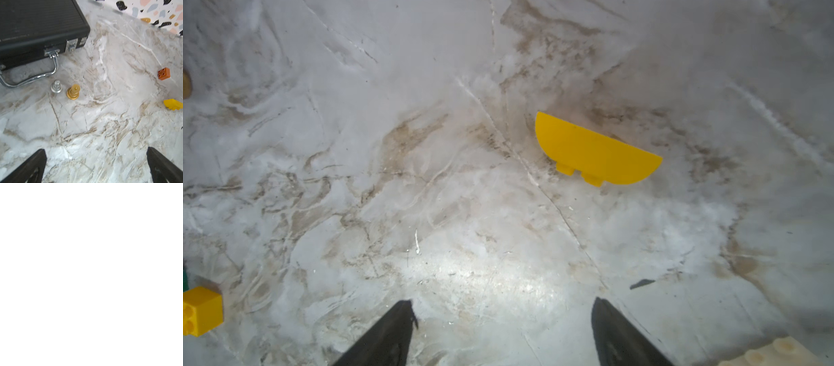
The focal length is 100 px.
Input: Should the end effector go left or right so it's aligned with the silver figurine near (56, 86)?
Output: left
Input: Determine the axial distance between the fingertips and the silver figurine near (56, 86). Give it in inches. Roughly is fine. Number only.
Output: 6
